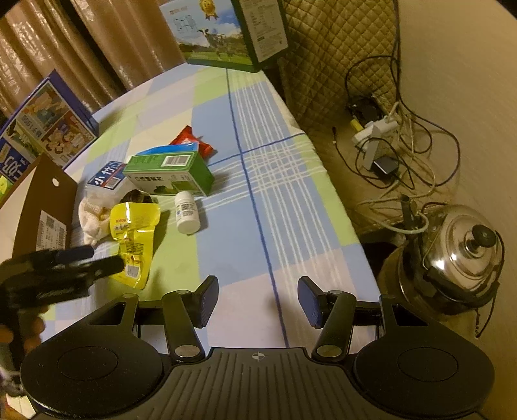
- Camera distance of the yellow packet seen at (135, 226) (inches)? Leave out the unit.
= 10.6
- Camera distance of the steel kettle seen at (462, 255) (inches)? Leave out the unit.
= 12.4
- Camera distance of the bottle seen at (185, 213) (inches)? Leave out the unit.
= 10.6
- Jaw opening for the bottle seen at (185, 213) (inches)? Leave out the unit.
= 1.1
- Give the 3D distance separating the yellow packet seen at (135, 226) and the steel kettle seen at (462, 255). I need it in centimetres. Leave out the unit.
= 51.7
